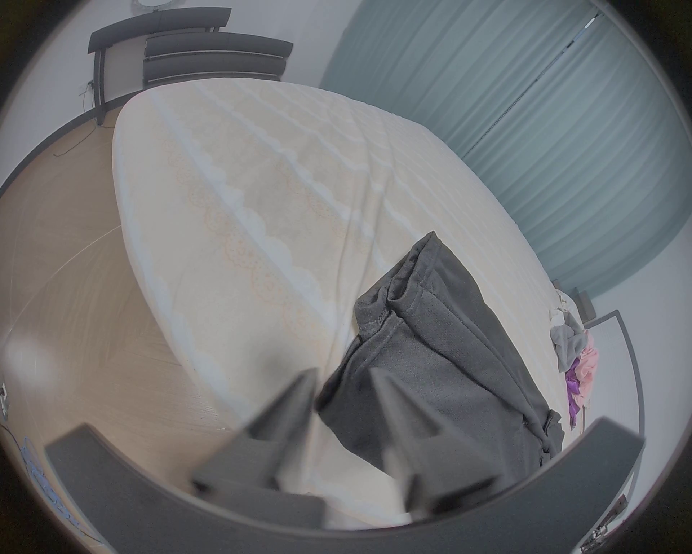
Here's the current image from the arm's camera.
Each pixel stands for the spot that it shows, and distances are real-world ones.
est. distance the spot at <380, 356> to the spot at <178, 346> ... 120 mm
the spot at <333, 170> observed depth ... 190 mm
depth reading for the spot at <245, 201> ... 123 mm
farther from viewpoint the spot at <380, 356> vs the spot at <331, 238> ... The spot at <331, 238>
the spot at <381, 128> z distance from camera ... 387 mm
